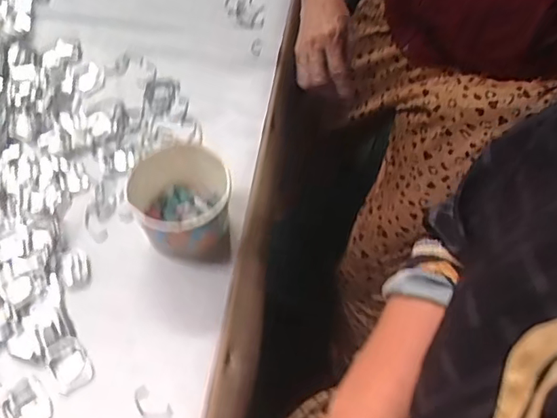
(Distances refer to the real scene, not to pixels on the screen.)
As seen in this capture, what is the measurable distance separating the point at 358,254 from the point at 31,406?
52.0 cm

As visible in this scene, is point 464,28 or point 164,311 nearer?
point 164,311

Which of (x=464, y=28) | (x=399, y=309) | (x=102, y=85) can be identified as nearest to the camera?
(x=399, y=309)

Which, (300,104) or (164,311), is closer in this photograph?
(164,311)

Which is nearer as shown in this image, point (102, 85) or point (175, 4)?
point (102, 85)

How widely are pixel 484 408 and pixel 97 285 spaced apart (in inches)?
13.74

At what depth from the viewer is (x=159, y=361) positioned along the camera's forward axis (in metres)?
0.455

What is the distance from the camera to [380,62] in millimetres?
850

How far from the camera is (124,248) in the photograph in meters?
0.508

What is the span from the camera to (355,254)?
2.722 feet

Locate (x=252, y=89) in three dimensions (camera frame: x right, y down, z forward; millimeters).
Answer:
(-32, -146, 646)

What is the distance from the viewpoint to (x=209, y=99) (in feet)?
2.077

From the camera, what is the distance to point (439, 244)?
0.389 m

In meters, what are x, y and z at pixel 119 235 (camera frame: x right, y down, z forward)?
(-0.157, 0.025, 0.520)

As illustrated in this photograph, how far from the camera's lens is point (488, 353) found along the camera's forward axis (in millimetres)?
262

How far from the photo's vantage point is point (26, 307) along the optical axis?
0.473 metres

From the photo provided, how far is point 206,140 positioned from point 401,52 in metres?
0.377

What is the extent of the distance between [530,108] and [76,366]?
634mm

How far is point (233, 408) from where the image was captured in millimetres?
453

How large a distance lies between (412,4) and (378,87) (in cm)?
15.1

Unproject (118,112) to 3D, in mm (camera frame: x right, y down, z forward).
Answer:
(-184, -111, 606)

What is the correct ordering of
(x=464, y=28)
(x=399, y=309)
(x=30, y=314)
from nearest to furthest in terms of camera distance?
(x=399, y=309)
(x=30, y=314)
(x=464, y=28)

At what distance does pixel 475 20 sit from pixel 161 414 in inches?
23.12
